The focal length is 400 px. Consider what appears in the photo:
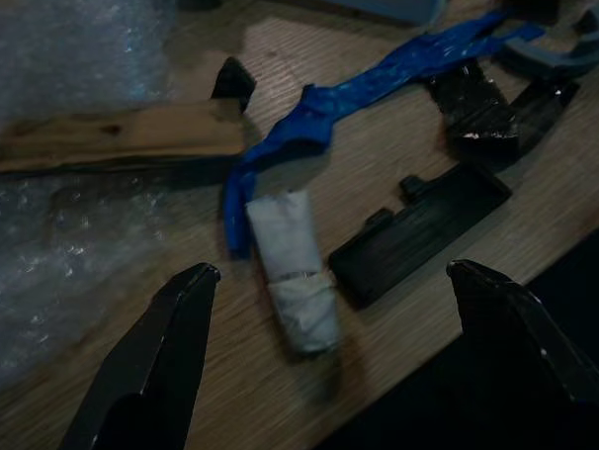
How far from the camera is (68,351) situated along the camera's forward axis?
15.6 cm

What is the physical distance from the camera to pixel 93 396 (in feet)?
0.207

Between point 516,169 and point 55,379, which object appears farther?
point 516,169

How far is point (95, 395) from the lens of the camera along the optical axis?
0.063 metres

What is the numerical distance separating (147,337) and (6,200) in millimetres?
140

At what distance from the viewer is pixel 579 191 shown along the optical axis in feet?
0.599

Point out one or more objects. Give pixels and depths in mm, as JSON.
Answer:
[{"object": "crumpled white tube", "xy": [293, 271], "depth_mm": 152}]

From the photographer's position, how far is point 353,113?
0.672 ft

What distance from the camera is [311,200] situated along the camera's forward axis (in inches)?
7.28

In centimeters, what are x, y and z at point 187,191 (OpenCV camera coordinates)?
(-5.2, -1.6, 18.7)

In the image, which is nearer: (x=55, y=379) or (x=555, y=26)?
(x=55, y=379)

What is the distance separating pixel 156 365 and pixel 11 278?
0.121 meters

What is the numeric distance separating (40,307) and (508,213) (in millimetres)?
198

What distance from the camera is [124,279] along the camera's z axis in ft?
0.540

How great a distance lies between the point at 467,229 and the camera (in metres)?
0.172

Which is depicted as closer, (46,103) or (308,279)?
(308,279)

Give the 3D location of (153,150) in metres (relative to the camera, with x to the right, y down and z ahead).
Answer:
(-0.063, -0.032, 0.176)

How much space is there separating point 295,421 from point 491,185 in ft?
0.427
